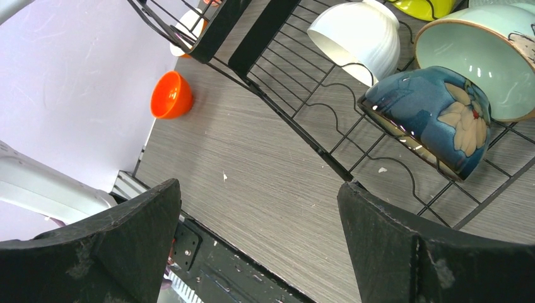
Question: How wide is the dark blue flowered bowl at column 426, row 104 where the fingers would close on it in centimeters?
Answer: roughly 10 cm

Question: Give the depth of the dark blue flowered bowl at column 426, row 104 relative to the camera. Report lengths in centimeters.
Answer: roughly 22 cm

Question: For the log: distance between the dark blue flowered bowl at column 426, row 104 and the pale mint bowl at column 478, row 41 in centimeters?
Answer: roughly 9 cm

